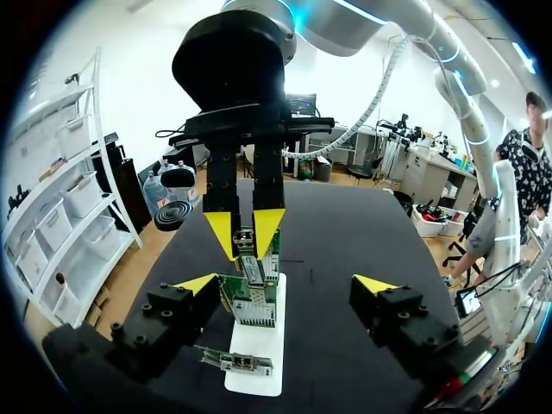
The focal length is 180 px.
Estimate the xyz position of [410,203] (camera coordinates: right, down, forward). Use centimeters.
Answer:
(133.2, -7.3, 157.1)

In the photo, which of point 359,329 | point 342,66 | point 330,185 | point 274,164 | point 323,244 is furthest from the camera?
point 342,66

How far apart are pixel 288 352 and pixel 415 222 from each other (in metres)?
1.865

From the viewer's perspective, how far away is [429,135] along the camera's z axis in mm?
1896

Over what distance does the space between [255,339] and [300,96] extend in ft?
8.982

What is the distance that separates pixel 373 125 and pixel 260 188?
10.043 ft

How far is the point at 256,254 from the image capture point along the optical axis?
12.9cm

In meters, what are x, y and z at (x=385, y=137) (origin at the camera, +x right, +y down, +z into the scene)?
(1.439, -1.038, 2.124)

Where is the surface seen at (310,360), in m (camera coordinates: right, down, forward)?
(0.038, 0.221, 0.200)

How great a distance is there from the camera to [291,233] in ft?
1.437

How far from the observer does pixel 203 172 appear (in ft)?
8.780

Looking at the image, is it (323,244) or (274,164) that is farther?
(323,244)

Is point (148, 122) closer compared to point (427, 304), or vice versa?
point (427, 304)

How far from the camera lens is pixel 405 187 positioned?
174.7 cm

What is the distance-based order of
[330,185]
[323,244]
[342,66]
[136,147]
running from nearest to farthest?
[323,244]
[330,185]
[136,147]
[342,66]

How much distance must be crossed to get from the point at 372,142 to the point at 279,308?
2.739m

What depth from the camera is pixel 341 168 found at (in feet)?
9.307

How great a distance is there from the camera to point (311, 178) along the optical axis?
243.5cm

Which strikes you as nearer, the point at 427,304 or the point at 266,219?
the point at 266,219

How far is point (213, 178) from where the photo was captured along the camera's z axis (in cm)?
12.9

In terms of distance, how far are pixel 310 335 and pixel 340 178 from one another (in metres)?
2.595

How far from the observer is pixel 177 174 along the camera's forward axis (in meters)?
1.180

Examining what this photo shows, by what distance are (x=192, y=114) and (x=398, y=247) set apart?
126.97 inches
